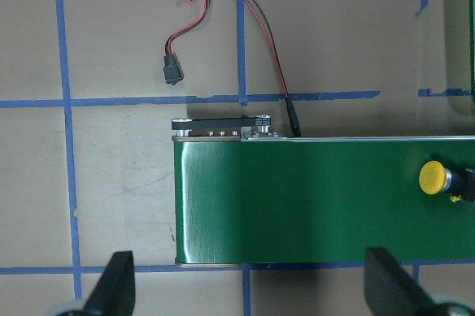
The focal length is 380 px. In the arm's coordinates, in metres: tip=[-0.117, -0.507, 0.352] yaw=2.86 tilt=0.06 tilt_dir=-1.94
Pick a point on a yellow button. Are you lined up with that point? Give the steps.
Yellow button: pixel (432, 175)
Spot straight below the gripper: (228, 158)
Error right in the image ≈ 0.235 m
Error up in the image ≈ -0.023 m
Image right, in the arm's axes = (cos(yaw), sin(yaw)) = (cos(2.86), sin(2.86)) = (-0.961, 0.278)
Image up, in the arm's axes = (-sin(yaw), cos(yaw)) = (-0.278, -0.961)
Move = error right * image right + error up * image up = 0.235 * (-0.961, 0.278) + (-0.023) * (-0.278, -0.961) = (-0.219, 0.087) m
New position = tip + move = (-0.117, -0.507) + (-0.219, 0.087) = (-0.336, -0.420) m
Length of the move = sqrt((-0.219)^2 + 0.087^2) = 0.236 m
Lined up (within 0.02 m)? 0.236 >= 0.02, so no
